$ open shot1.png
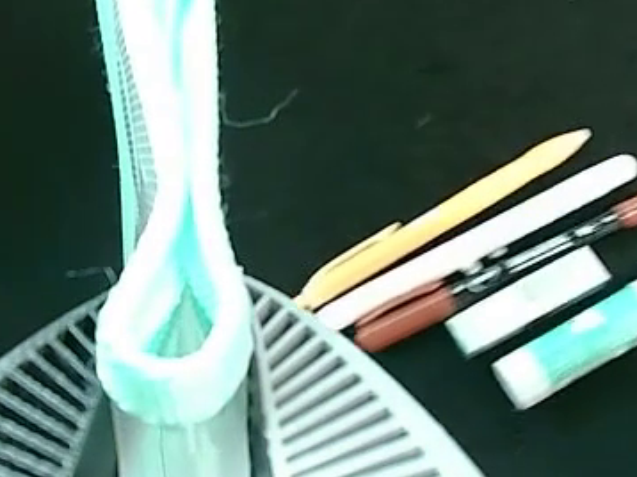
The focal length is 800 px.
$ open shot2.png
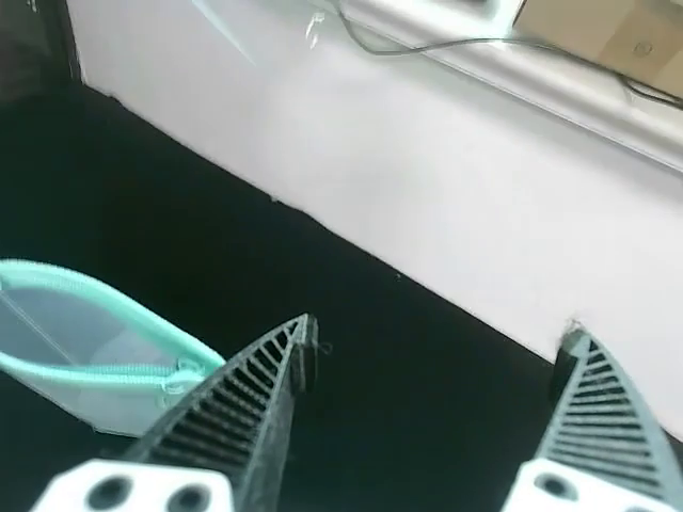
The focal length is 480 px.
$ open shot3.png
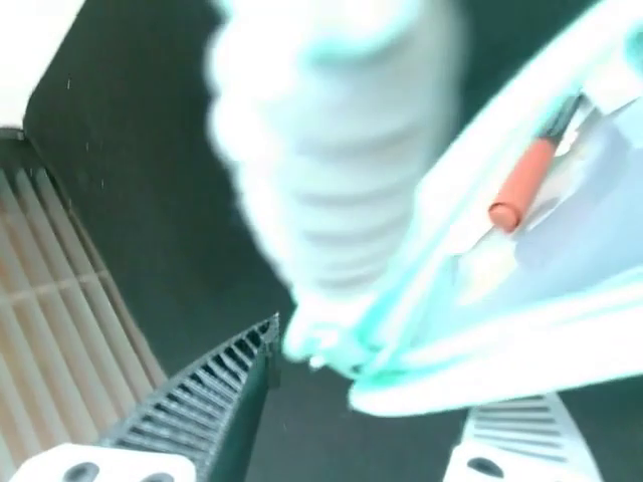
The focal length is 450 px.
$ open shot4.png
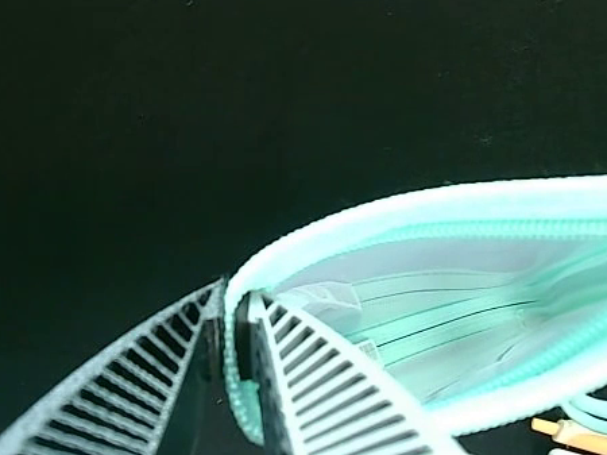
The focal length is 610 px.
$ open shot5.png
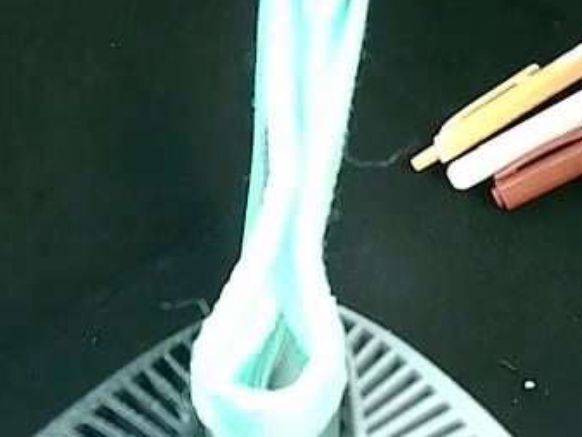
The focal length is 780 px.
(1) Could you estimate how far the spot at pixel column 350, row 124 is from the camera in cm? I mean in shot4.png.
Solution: 39.4 cm
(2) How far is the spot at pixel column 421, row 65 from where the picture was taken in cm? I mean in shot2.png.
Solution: 37.8 cm
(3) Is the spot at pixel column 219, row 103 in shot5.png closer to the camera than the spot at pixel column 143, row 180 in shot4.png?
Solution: Yes
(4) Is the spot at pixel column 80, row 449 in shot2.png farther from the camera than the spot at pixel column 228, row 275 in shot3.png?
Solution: No
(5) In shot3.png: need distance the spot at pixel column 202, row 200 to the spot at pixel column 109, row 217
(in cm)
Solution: 15.1 cm
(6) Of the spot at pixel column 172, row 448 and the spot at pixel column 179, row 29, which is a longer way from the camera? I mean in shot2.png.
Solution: The spot at pixel column 179, row 29
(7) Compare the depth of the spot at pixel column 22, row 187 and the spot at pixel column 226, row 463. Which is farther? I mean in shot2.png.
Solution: The spot at pixel column 22, row 187
